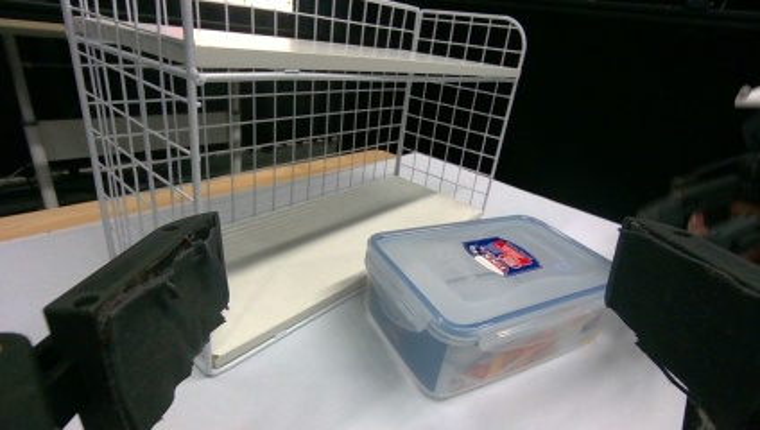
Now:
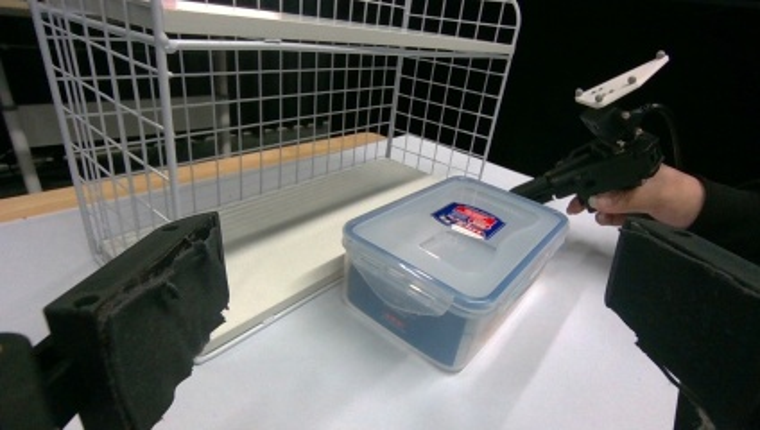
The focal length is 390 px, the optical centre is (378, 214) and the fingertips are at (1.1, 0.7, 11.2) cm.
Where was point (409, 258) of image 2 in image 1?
[412, 275]
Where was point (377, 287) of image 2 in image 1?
[382, 298]
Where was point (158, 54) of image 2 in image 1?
[189, 86]
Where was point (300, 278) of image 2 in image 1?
[312, 293]
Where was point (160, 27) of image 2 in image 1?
[192, 62]
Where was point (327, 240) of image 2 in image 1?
[338, 257]
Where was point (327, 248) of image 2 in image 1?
[338, 264]
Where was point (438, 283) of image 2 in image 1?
[425, 302]
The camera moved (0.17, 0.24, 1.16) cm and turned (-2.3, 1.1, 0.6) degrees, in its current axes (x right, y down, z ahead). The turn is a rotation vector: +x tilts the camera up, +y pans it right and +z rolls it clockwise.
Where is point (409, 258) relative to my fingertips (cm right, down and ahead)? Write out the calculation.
Same point in image 1: (412, 275)
Lens distortion: small
Corrected for the turn = (412, 275) rotated by (2.3, -1.1, -0.6) degrees = (405, 259)
Shift in x = 405 - 409 = -4 px, too small to triangulate
Depth ~ 26.0 cm
Right of the camera = (x - centre x) * depth / focal length = (409 - 378) * 26.0 / 390 = 2.1 cm
Down from the camera = (y - centre y) * depth / focal length = (258 - 214) * 26.0 / 390 = 2.9 cm
Offset = (right, down, depth) - fingertips = (2.1, 2.9, 26.0) - (1.1, 0.7, 11.2) = (1.0, 2.2, 14.8) cm
Would closing now pinch that exact spot? no
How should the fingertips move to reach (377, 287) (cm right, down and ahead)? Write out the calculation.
Same point in image 1: (382, 298)
Lens distortion: small
Corrected for the turn = (382, 298) rotated by (2.3, -1.1, -0.6) degrees = (375, 282)
Shift in y = 282 - 287 = -5 px, too small to triangulate
Depth ~ 27.5 cm
Right of the camera = (x - centre x) * depth / focal length = (377 - 378) * 27.5 / 390 = -0.1 cm
Down from the camera = (y - centre y) * depth / focal length = (287 - 214) * 27.5 / 390 = 5.1 cm
Offset = (right, down, depth) - fingertips = (-0.1, 5.1, 27.5) - (1.1, 0.7, 11.2) = (-1.2, 4.4, 16.3) cm
Would closing now pinch that exact spot? no
